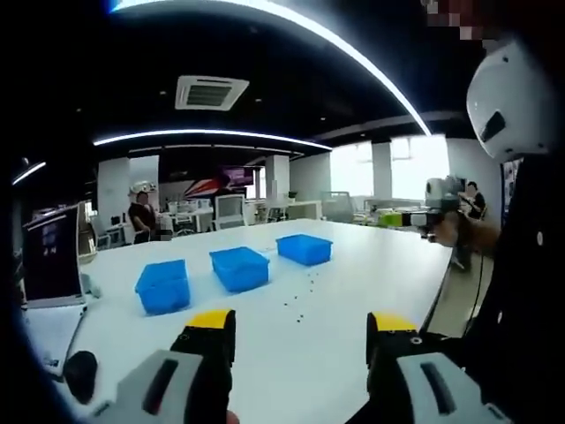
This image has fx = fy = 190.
<question>If I'm looking through this camera, how far away is the long white oval table seen at x=353, y=291, in feet? Digits only.</question>
<answer>1.2</answer>
<question>I'd like the distance from the camera to the spot at pixel x=305, y=261. Report lengths in feet. Digits only.</question>
<answer>1.7</answer>
<question>What's the z-distance of the spot at pixel x=149, y=298 from the camera, in feet? Digits only.</question>
<answer>0.9</answer>
<question>How far away from the viewer does the spot at pixel x=399, y=142 sit, in feet? Digits only.</question>
<answer>12.9</answer>
<question>How much extra depth does the spot at pixel x=342, y=177 have over the spot at pixel x=410, y=317, in feet? Digits only.</question>
<answer>15.7</answer>
